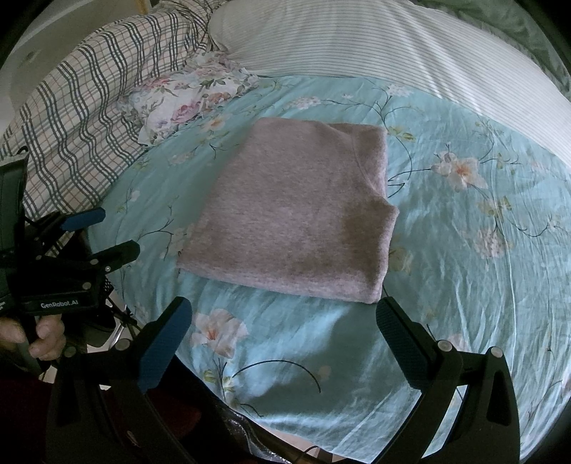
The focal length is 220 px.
lens-to-point at (x=284, y=161) distance = 28.6 centimetres.
the point at (x=335, y=55) camera range = 45.1 centimetres.
the point at (x=254, y=263) depth estimate = 21.5 centimetres.
front-most of the point at (x=152, y=94), the point at (x=259, y=306) = The point at (x=259, y=306).
sensor-to-point at (x=405, y=89) distance = 40.9 centimetres.
the point at (x=405, y=89) to the point at (x=284, y=161) dist = 43.0 centimetres.
the point at (x=307, y=125) depth estimate = 34.9 centimetres.
